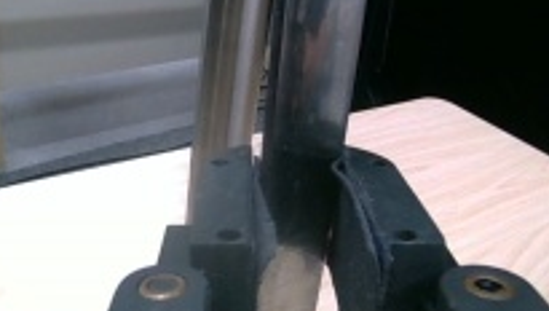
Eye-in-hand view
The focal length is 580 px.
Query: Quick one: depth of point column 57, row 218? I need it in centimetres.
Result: 41.4 centimetres
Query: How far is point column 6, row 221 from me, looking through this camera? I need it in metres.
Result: 0.403 metres
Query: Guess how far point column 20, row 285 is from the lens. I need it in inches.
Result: 14.0 inches
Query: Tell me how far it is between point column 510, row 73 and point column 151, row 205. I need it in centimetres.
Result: 114.2 centimetres
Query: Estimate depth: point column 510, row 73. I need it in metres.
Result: 1.369 metres
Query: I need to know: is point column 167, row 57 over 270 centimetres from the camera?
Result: no
